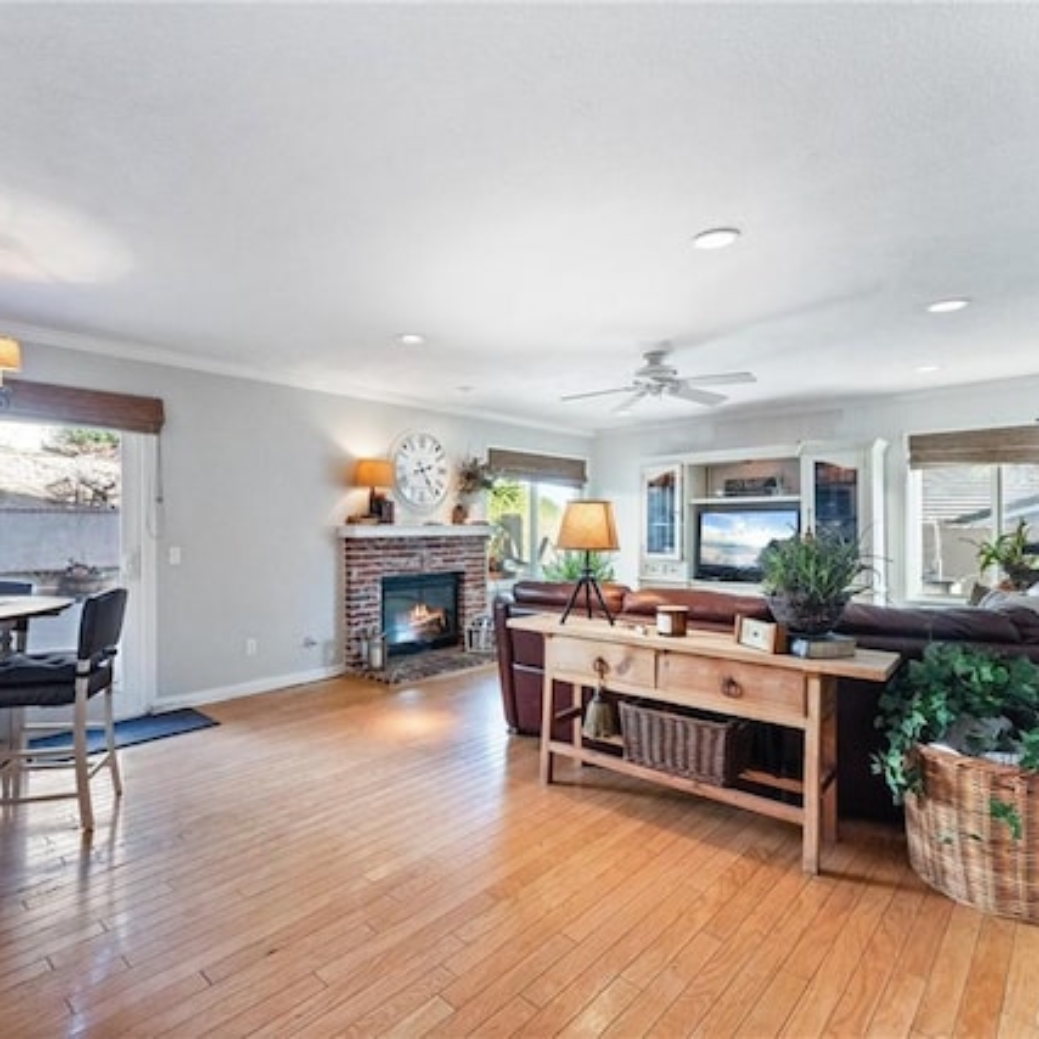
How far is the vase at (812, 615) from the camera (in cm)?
253.1
